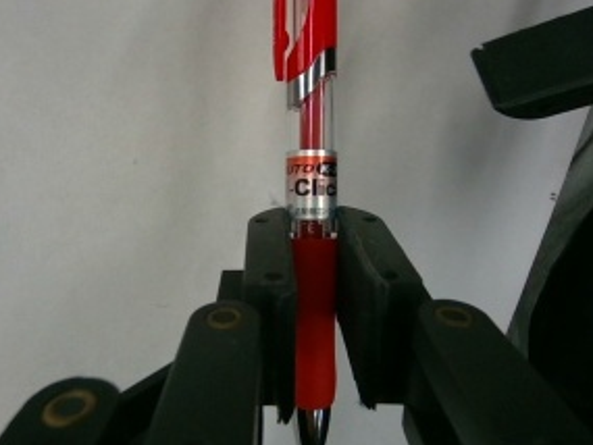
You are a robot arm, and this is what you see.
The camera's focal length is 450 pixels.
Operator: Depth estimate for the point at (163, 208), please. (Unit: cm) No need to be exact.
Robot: 15 centimetres
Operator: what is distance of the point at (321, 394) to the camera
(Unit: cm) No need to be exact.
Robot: 9 centimetres
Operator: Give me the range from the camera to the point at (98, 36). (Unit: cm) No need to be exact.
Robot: 15 centimetres
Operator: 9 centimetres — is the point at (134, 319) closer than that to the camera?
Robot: no
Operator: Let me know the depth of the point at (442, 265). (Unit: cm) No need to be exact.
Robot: 16 centimetres
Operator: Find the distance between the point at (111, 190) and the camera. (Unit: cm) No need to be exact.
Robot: 15 centimetres
